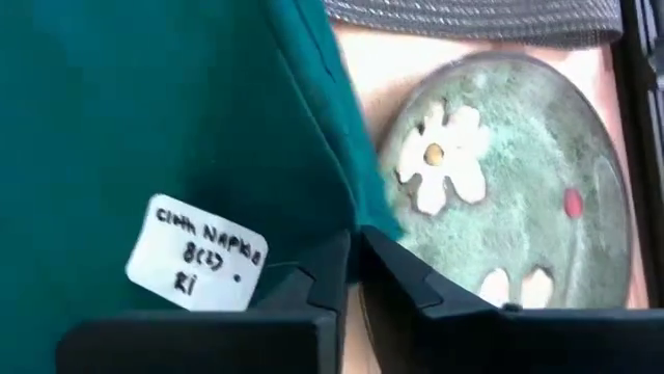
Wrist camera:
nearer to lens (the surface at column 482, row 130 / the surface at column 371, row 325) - the surface at column 371, row 325
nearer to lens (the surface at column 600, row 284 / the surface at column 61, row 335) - the surface at column 61, row 335
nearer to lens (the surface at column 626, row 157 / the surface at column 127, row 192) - the surface at column 127, row 192
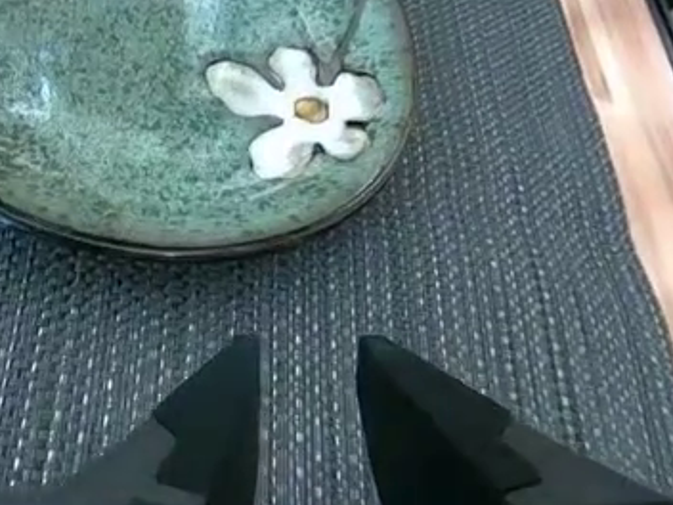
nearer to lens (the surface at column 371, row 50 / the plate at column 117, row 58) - the plate at column 117, row 58
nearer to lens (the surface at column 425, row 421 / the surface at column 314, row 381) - the surface at column 425, row 421
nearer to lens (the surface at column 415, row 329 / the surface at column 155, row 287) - the surface at column 155, row 287
